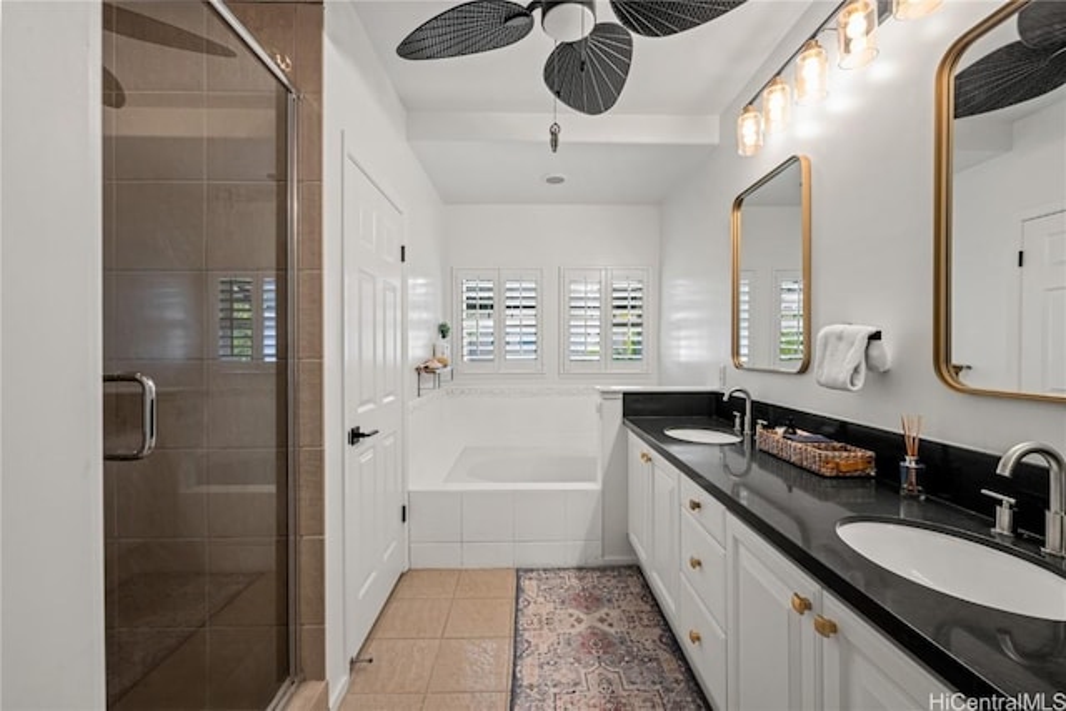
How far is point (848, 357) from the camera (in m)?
1.60
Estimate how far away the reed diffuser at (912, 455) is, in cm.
135.0
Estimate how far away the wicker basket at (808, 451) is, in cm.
153.4
